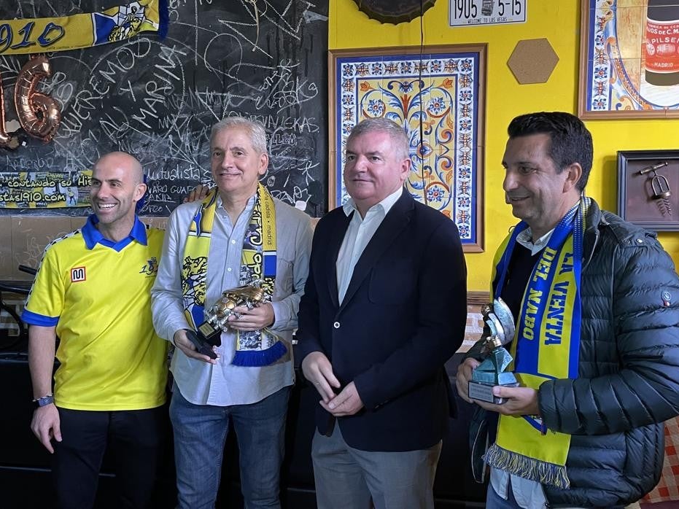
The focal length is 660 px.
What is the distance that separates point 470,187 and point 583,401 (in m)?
2.07

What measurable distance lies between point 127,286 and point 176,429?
1.69 feet

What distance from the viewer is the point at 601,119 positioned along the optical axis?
10.4ft

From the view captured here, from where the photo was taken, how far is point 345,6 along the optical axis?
3318mm

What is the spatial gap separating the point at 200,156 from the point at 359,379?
2.11 metres

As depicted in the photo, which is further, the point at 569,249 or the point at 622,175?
the point at 622,175

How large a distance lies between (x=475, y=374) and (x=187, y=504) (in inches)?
47.5

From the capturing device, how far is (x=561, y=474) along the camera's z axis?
4.70 feet

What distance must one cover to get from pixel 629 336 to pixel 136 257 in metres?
1.61

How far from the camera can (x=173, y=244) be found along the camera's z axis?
7.15 feet

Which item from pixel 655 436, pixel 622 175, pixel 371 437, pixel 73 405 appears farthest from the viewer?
pixel 622 175

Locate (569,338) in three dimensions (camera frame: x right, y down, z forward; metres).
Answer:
(0.49, 0.18, 1.42)

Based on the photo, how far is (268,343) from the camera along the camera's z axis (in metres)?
2.11

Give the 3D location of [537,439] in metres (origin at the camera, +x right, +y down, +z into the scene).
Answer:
(0.44, 0.41, 1.49)

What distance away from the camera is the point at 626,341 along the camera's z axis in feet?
4.43

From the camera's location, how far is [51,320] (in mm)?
2227

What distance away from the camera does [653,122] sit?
10.4 feet

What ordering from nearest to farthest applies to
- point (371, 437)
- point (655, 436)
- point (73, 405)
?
point (655, 436)
point (371, 437)
point (73, 405)

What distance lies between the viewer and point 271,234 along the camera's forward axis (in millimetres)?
2151

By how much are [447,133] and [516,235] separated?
5.65 feet

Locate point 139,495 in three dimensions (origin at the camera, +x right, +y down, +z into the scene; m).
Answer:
(-0.70, 0.85, 2.28)

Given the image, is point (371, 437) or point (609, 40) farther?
point (609, 40)

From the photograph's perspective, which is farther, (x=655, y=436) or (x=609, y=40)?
(x=609, y=40)
